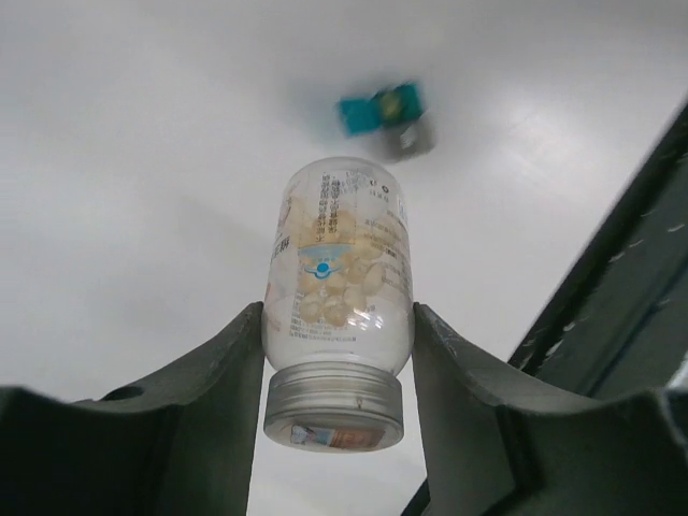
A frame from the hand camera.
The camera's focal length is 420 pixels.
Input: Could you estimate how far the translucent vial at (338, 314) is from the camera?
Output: 11.8 cm
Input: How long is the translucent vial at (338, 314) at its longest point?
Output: 9.9 cm
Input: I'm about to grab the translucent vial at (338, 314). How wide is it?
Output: 4.6 cm
